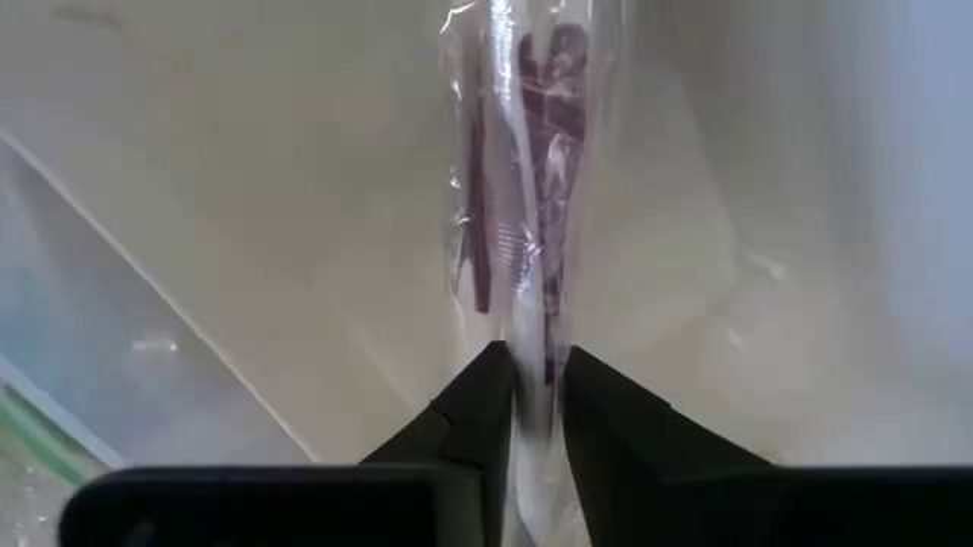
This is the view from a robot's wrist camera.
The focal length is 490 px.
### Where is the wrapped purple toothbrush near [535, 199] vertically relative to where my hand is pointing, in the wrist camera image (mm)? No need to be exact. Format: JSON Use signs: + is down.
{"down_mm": -38}

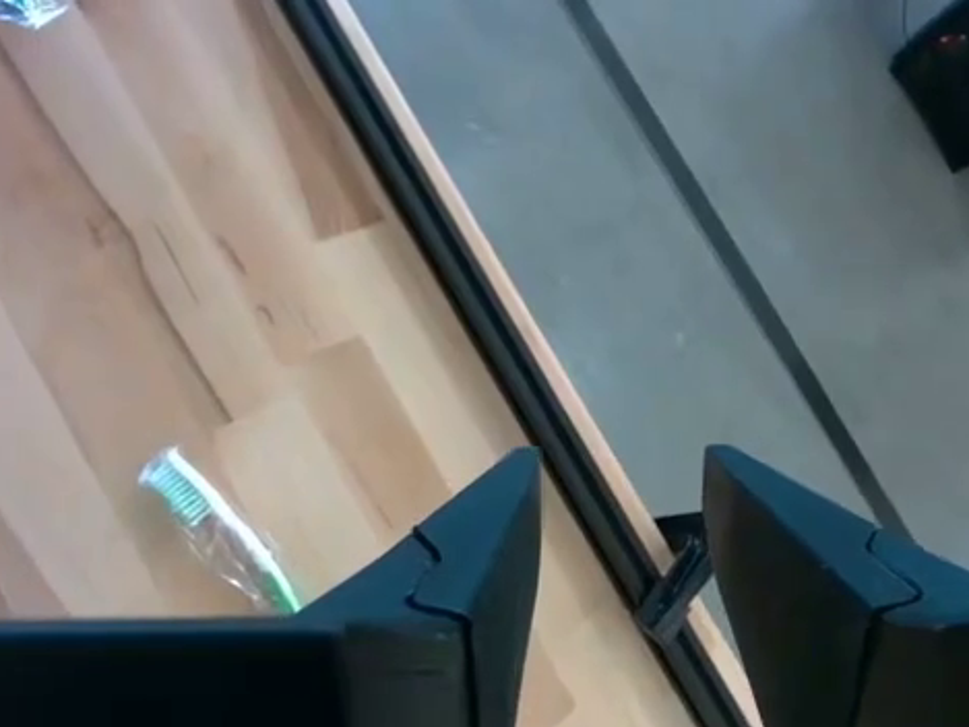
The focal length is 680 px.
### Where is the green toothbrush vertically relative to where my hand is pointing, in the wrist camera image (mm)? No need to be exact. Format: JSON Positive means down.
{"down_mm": 119}

